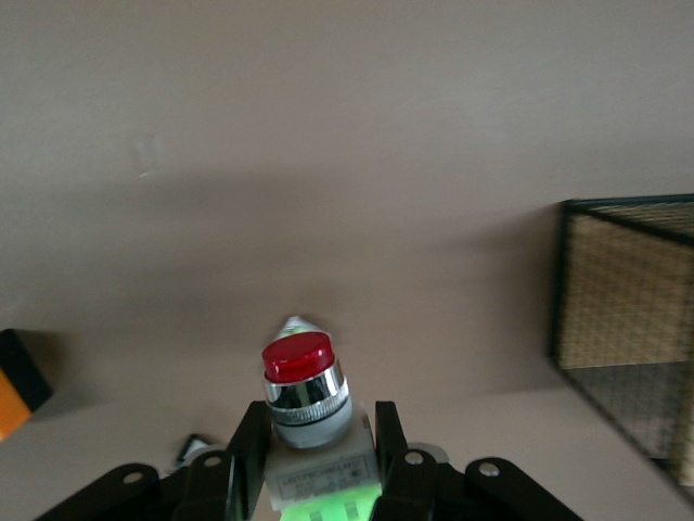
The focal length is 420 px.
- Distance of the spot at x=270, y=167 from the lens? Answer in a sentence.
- Along the camera's viewing axis, the spot at x=270, y=167 is 34.8 centimeters out.
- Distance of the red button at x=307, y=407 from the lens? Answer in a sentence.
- Along the camera's viewing axis, the red button at x=307, y=407 is 13.1 centimeters out.
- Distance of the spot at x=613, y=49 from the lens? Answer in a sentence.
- Along the camera's viewing axis, the spot at x=613, y=49 is 33.1 centimeters out.
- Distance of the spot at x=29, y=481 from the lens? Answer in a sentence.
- Along the camera's viewing axis, the spot at x=29, y=481 is 43.0 centimeters out.
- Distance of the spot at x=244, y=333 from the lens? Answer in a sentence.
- Along the camera's viewing axis, the spot at x=244, y=333 is 39.0 centimeters out.
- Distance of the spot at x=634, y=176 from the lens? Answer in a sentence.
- Along the camera's viewing axis, the spot at x=634, y=176 is 36.0 centimeters out.
